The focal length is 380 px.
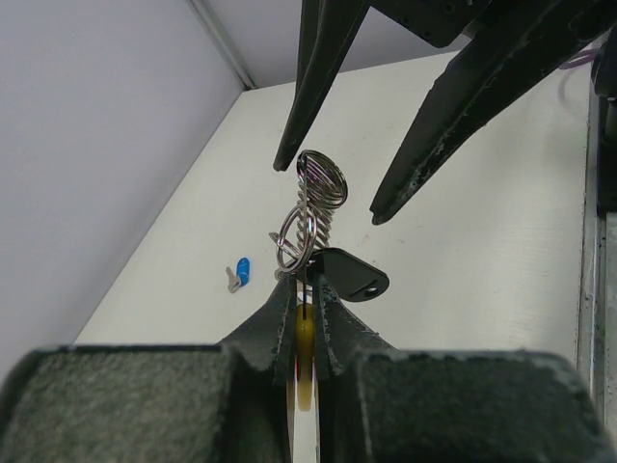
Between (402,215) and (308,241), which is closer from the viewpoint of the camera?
(308,241)

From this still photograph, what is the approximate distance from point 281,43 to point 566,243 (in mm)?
717

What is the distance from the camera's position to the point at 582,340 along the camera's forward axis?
33.1cm

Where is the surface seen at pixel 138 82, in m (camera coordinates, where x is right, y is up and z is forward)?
(-0.333, 0.298, 0.731)

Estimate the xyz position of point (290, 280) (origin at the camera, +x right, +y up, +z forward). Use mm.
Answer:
(-6, -16, 132)

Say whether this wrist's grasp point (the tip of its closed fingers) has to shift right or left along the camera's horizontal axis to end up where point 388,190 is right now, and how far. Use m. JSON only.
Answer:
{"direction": "right", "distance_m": 0.027}

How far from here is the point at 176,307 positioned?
58.1 centimetres

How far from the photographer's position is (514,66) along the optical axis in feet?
0.332

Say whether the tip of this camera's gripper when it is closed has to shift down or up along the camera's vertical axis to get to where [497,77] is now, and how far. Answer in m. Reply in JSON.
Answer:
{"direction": "up", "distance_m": 0.061}

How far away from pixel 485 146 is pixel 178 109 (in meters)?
0.620

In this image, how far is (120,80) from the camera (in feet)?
2.299

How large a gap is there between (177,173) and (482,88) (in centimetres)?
78.4

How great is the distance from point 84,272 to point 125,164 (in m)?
0.215

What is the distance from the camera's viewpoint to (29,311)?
0.604m

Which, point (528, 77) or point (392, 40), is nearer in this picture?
point (528, 77)

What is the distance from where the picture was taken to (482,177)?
47.4cm

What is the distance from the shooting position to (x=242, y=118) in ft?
2.791

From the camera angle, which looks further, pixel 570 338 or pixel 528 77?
pixel 570 338

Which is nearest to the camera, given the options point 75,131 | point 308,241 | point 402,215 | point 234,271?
point 308,241

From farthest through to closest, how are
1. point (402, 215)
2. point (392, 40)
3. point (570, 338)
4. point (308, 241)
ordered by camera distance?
point (392, 40), point (402, 215), point (570, 338), point (308, 241)

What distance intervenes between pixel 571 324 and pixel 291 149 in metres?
0.343

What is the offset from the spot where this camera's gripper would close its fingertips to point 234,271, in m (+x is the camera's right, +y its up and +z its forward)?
(-0.112, -0.037, 0.422)

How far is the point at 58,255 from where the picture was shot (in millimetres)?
633

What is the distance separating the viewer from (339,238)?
518mm

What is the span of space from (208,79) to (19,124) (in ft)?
1.348

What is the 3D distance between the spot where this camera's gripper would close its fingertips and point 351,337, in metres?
0.066

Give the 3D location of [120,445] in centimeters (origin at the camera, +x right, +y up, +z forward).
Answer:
(-1.5, -1.6, 2.9)
